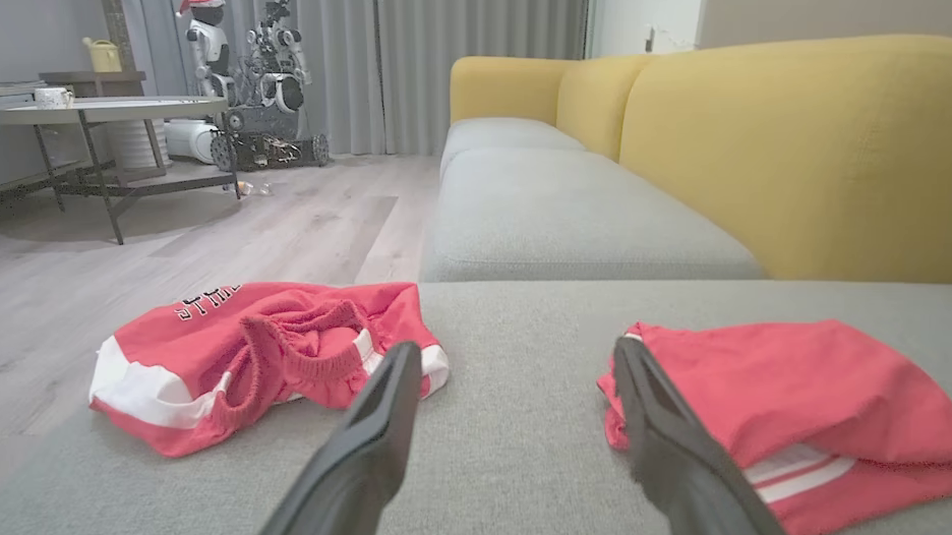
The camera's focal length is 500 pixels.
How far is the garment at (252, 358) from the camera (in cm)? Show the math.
Physical size ≈ 22.9 cm
Edge pixels: (89, 398), (422, 318)
Apparent size = √((422 - 89)² + (398 - 318)²) = 342 px
Depth = focal length × physical size / apparent size = 500 × 22.9 / 342 = 33.5 cm
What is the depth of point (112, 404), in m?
0.318
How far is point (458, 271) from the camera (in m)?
0.760
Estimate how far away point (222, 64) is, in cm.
311.4
